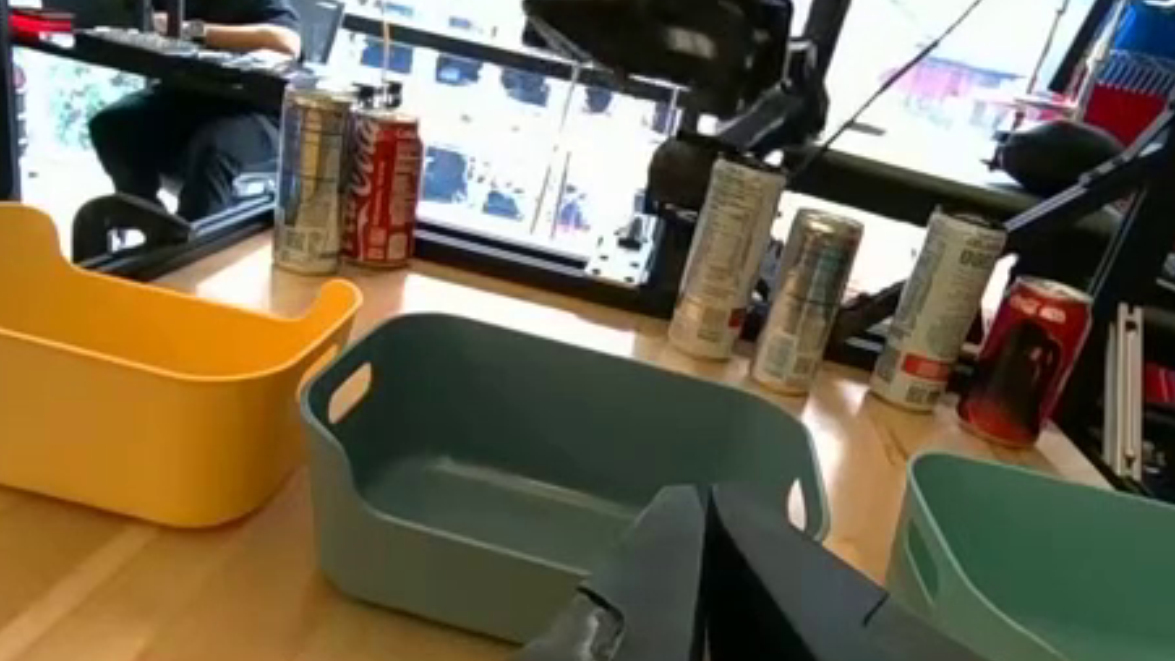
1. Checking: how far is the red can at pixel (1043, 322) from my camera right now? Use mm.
637 mm
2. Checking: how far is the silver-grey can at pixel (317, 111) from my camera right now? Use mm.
657 mm
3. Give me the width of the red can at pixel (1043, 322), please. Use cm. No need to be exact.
7 cm
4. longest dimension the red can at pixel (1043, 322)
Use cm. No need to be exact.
13 cm
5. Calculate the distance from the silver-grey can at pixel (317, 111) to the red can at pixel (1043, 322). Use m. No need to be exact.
0.58 m
